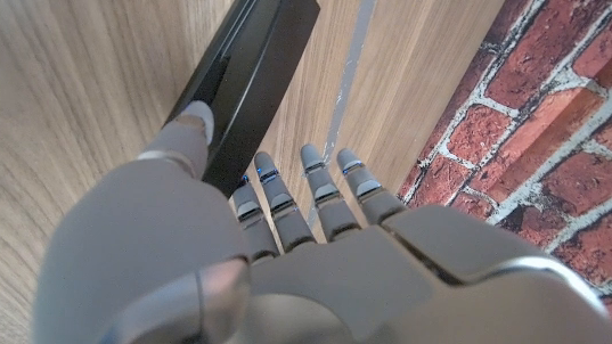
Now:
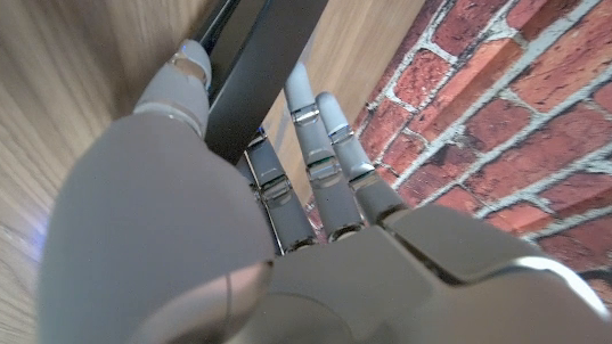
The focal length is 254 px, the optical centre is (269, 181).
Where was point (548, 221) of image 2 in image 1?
out of view
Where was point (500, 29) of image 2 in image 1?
[567, 78]
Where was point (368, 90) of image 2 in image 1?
[418, 147]
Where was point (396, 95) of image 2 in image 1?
[450, 151]
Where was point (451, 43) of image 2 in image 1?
[509, 97]
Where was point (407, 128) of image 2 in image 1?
[468, 186]
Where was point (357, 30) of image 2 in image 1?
[395, 85]
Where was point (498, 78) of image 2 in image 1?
[576, 129]
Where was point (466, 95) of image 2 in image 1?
[537, 149]
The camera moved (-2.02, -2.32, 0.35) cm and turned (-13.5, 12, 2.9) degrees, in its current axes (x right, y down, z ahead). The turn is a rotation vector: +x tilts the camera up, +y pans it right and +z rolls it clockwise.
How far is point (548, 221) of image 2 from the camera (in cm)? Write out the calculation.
In image 1: out of view, so can't triangulate
Depth ≈ 40.7 cm
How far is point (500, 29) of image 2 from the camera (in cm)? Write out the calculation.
In image 1: (567, 78)
Lens distortion: small, but non-square pixels can throw off triangulation
Depth ≈ 34.7 cm
